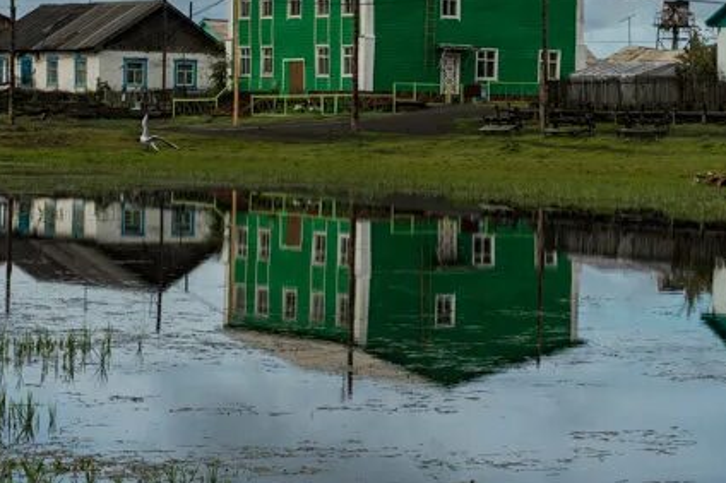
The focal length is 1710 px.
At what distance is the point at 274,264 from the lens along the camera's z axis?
1123 inches

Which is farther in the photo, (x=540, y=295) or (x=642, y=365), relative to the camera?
(x=540, y=295)

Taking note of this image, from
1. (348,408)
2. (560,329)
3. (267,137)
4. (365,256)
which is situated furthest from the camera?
(267,137)

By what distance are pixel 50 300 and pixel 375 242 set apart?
958 centimetres

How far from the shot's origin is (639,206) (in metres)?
40.7

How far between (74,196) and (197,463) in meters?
33.5

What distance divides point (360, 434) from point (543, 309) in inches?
354

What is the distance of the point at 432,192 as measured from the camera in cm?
4741

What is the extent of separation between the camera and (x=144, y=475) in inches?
496

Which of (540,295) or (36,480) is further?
(540,295)

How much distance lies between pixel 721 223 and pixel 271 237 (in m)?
9.99

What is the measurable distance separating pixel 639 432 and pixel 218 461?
12.1 feet

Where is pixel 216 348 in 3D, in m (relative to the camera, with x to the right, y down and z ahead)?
(-1.62, 1.19, 19.45)

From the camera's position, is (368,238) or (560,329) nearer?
(560,329)

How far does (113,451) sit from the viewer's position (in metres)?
13.5

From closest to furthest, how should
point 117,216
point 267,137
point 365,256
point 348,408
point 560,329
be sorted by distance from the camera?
point 348,408
point 560,329
point 365,256
point 117,216
point 267,137

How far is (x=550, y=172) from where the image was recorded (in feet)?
175

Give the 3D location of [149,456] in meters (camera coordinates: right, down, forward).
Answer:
(-1.61, 1.63, 13.36)

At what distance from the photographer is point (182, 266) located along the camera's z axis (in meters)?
28.3

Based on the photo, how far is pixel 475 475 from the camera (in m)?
12.8

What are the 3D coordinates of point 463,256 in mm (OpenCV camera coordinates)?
(1725, 252, 29571)

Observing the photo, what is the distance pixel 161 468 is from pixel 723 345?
8.97 metres

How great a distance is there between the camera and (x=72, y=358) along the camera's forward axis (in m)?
18.2
